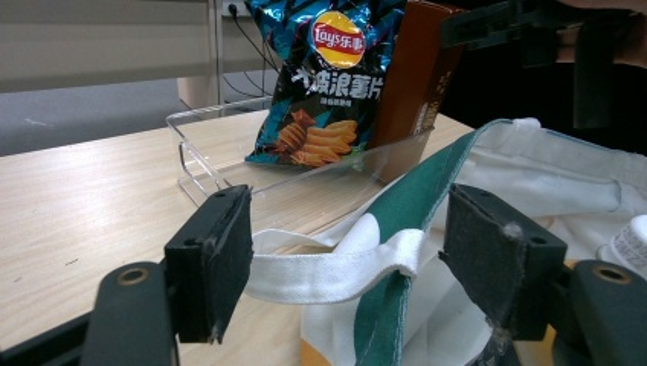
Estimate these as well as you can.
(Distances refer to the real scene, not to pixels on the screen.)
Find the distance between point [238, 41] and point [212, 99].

Around 0.321 m

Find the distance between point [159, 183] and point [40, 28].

Around 1.255 m

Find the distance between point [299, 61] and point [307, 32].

Around 0.027 m

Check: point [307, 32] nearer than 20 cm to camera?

No

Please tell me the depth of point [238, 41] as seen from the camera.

Around 1.590 m

